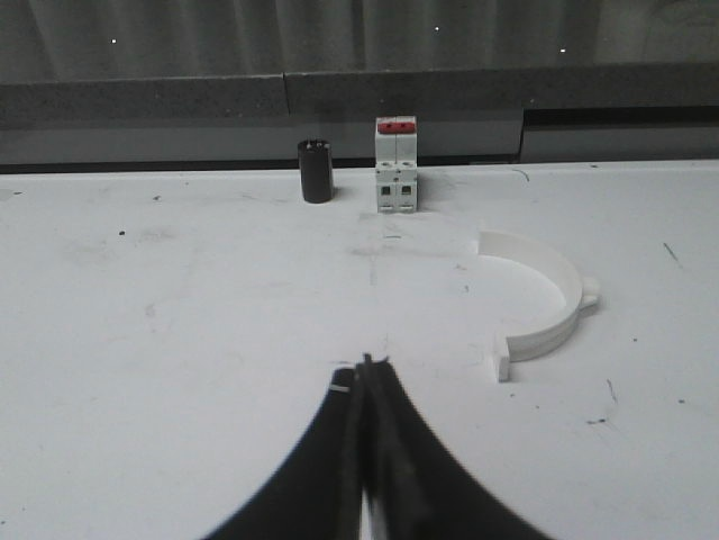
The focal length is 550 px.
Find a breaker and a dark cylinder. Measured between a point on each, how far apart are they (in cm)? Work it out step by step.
Breaker: pixel (396, 134), depth ≈ 46.7 cm
Dark cylinder: pixel (312, 152), depth ≈ 48.9 cm
Gap in the image plane ≈ 7.3 cm
Depth gap = 48.9 - 46.7 = 2.2 cm
Straight-line distance = √(gap in the image plane² + depth gap²) = √(7.3² + 2.2²) = 7.6 cm
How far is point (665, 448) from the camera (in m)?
0.280
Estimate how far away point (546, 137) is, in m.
0.546
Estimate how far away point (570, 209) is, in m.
0.480
